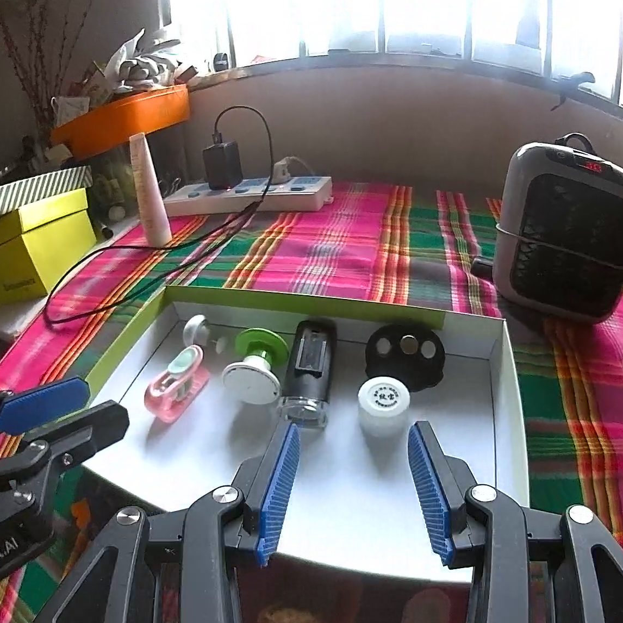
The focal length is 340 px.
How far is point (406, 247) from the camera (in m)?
0.323
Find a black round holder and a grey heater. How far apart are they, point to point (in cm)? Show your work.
Black round holder: pixel (406, 357), depth: about 19.0 cm
Grey heater: pixel (568, 232), depth: about 18.8 cm
Difference across the image: about 14.8 cm
Depth difference = 19.0 - 18.8 = 0.2 cm
Distance = sqrt(difference across the image^2 + depth difference^2) = sqrt(14.8^2 + 0.2^2) = 14.8 cm
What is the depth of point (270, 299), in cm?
21.3
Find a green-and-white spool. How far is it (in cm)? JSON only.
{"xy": [255, 365], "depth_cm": 17.0}
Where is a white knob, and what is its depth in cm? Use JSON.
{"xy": [197, 330], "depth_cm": 20.5}
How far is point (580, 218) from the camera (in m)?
0.178
